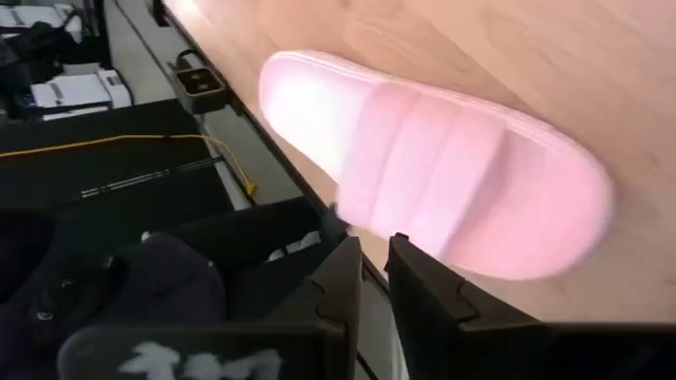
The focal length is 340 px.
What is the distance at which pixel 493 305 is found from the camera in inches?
2.46

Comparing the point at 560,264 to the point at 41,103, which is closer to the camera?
the point at 560,264

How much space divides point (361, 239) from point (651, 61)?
22.7 centimetres

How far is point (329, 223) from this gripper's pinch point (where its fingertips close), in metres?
0.223

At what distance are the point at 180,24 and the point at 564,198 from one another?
1.522 ft

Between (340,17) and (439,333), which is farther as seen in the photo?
(340,17)

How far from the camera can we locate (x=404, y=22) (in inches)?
8.28

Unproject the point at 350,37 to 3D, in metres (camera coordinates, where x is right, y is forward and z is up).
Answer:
(0.008, 0.244, 0.111)

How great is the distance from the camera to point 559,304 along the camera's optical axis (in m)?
0.199

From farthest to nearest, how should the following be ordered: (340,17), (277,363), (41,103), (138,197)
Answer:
(41,103) > (138,197) > (340,17) > (277,363)

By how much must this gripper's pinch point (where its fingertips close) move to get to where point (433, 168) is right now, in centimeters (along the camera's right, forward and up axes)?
(3.5, 5.8, 3.0)

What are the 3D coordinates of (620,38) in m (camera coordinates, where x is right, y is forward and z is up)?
(0.117, 0.141, 0.064)

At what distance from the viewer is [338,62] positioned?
0.785 ft

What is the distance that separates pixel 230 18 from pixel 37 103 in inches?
130.57

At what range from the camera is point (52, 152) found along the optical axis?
6.894 feet

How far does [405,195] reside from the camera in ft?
0.594

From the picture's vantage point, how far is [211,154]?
8.189 feet

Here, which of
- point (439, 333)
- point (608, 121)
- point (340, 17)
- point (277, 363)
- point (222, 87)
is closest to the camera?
point (277, 363)

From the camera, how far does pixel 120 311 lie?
1.836 ft

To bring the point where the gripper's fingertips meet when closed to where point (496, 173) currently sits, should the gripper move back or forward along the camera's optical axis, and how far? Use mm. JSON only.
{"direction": "forward", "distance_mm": 51}

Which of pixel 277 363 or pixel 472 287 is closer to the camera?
pixel 277 363

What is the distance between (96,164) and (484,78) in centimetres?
258.6

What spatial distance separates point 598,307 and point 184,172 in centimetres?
252.7

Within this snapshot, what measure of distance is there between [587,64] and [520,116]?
0.112 feet

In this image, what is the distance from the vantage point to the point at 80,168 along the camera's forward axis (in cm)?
212.4

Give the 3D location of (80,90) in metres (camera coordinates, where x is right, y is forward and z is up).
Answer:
(-2.203, 2.876, 0.864)

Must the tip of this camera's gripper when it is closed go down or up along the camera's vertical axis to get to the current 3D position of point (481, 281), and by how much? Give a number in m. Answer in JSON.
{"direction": "down", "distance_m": 0.043}
